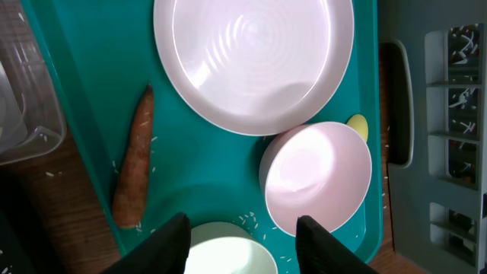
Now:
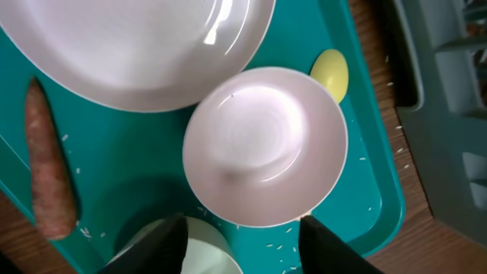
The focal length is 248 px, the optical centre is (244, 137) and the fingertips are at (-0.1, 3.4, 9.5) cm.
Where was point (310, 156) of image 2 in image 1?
[334, 188]
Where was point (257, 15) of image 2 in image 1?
[324, 81]
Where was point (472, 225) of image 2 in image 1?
[424, 256]
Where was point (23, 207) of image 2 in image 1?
[101, 195]
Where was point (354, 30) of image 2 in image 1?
[378, 104]
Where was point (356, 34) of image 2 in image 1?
[378, 107]
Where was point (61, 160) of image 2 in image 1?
[148, 158]
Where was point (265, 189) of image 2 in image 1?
[292, 208]
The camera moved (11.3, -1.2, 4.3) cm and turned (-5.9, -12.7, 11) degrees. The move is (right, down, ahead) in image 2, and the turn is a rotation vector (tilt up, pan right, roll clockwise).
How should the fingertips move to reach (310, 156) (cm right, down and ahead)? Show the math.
Match in image 1: (334, 188)
Lens distortion: small
With the camera's turn undone = (334, 188) rotated by (5.9, 12.7, -11) degrees = (408, 141)
Shift in x = 408 - 310 = 98 px
Pixels from centre = 408 - 244 = 164 px
Depth = (focal length × move right - pixels from centre × move ahead) / shift = (248 × 11.3 - 164 × 4.3) / 98 = (2802.4 - 705.2) / 98 = 2097.2 / 98 = 21.4 cm
Right of the camera = (x - centre x) × depth / focal length = (310 - 244) × 21.4 / 248 = 5.7 cm
Down from the camera = (y - centre y) × depth / focal length = (156 - 137) × 21.4 / 248 = 1.6 cm
From the fingertips = (right, down, depth) - fingertips = (5.7, 1.6, 21.4) - (-0.1, 3.4, 9.5) = (5.8, -1.8, 11.9) cm
Between the fingers? no
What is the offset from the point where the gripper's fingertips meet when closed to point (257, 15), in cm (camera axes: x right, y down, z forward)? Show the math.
Match in image 1: (324, 81)
Lens distortion: small
With the camera's turn undone = (324, 81) rotated by (5.9, 12.7, -11) degrees = (377, 24)
Shift in x = 377 - 257 = 120 px
Pixels from centre = 377 - 244 = 133 px
Depth = (focal length × move right - pixels from centre × move ahead) / shift = (248 × 11.3 - 133 × 4.3) / 120 = (2802.4 - 571.9) / 120 = 2230.5 / 120 = 18.6 cm
Right of the camera = (x - centre x) × depth / focal length = (257 - 244) × 18.6 / 248 = 1.0 cm
Down from the camera = (y - centre y) × depth / focal length = (15 - 137) × 18.6 / 248 = -9.2 cm
From the fingertips = (right, down, depth) - fingertips = (1.0, -9.2, 18.6) - (-0.1, 3.4, 9.5) = (1.1, -12.6, 9.1) cm
Between the fingers? no
